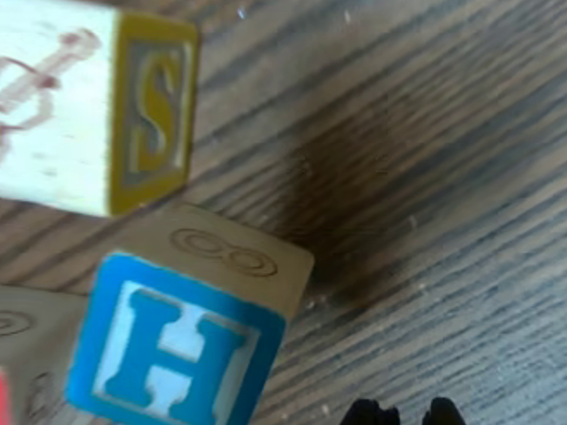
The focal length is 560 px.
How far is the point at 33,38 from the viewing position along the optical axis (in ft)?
0.28

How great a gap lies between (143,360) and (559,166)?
0.08 m

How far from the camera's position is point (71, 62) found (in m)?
0.08

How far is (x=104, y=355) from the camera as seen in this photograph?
97 mm

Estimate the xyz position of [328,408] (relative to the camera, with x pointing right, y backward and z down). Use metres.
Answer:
(0.010, -0.125, 0.044)

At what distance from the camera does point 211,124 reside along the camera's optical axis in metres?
0.11

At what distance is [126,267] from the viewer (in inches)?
3.62

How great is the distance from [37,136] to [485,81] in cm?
7.5

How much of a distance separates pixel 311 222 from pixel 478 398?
54 millimetres

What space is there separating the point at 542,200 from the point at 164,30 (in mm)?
75

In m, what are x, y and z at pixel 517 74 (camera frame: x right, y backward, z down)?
(0.044, -0.100, -0.026)

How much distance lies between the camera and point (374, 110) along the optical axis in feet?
0.35

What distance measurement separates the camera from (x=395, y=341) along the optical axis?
0.12m

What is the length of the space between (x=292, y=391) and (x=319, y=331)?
16mm

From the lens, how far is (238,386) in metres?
0.09

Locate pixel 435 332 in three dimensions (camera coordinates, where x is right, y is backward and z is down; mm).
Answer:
(32, -115, 26)

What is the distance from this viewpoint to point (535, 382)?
0.373 ft

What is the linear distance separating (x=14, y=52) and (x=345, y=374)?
0.08 meters

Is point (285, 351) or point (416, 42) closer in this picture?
point (416, 42)

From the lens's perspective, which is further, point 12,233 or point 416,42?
point 12,233
